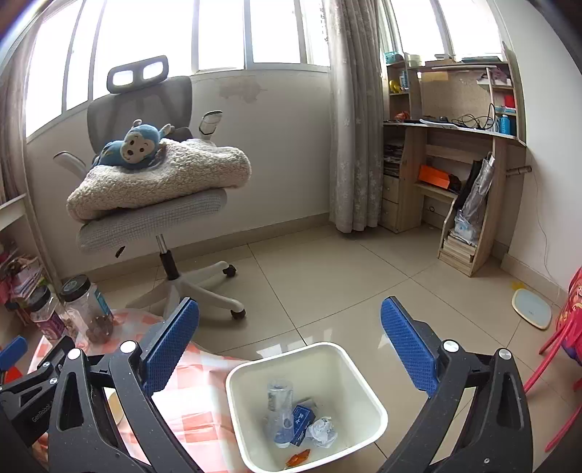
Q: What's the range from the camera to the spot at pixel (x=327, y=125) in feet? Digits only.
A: 4.4
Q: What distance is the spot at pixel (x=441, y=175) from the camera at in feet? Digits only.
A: 3.7
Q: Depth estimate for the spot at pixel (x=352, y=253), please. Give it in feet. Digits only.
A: 4.0
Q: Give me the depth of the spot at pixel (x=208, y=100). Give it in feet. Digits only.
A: 3.4
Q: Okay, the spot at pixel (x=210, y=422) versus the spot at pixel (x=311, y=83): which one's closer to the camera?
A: spot at pixel (x=210, y=422)
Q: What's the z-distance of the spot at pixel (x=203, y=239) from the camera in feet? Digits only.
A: 4.3
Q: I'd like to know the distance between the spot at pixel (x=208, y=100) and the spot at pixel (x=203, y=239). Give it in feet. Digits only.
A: 2.8
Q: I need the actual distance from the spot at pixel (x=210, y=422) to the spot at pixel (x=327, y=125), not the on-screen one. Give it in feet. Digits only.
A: 5.1
